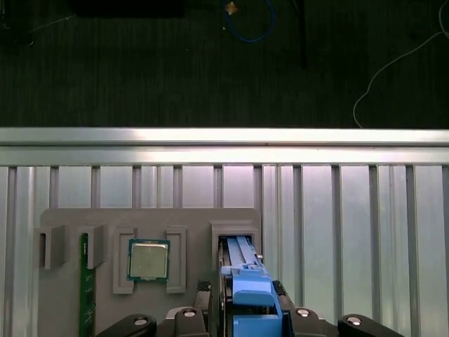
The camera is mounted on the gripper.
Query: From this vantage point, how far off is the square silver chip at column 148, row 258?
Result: About 24.8 cm.
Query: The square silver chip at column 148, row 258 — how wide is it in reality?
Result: About 3.6 cm.
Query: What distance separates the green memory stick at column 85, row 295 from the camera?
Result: About 24.0 cm.
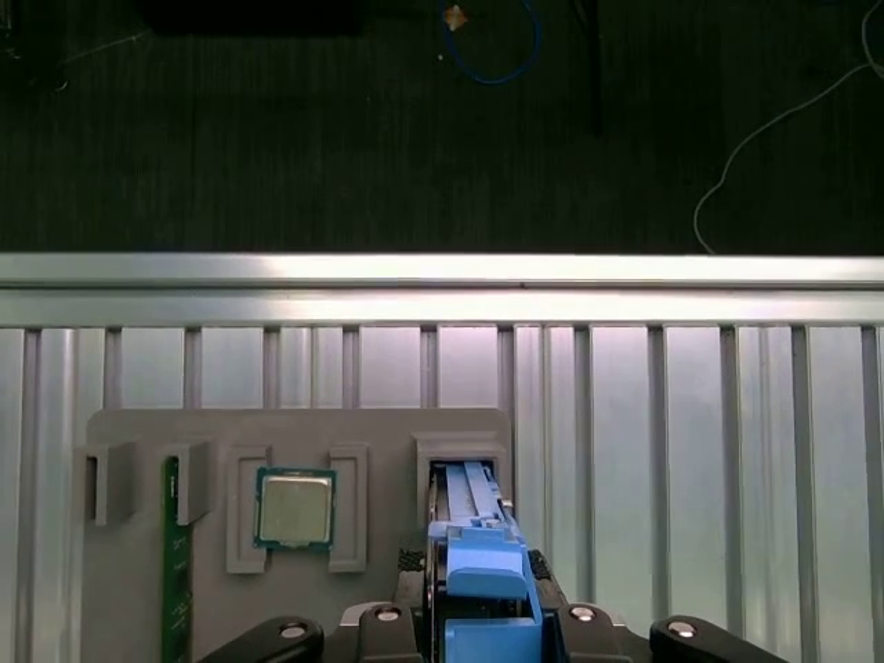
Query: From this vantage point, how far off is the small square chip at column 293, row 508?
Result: About 25.3 cm.
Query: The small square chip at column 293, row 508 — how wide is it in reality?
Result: About 3.6 cm.
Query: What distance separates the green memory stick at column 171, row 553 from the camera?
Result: About 24.3 cm.
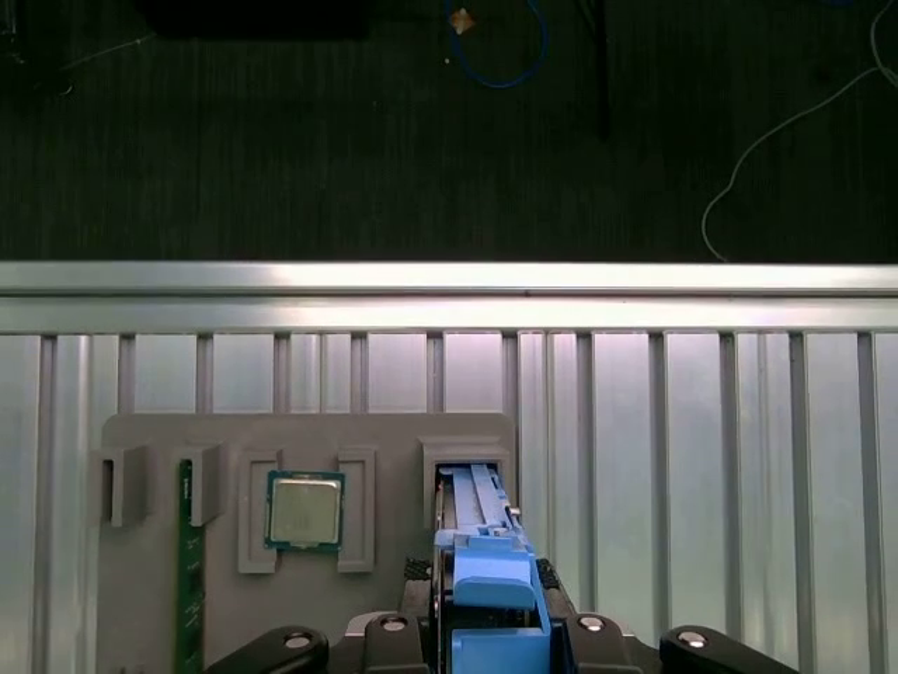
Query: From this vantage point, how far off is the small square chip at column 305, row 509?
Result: About 26.5 cm.
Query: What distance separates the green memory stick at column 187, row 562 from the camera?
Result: About 25.6 cm.
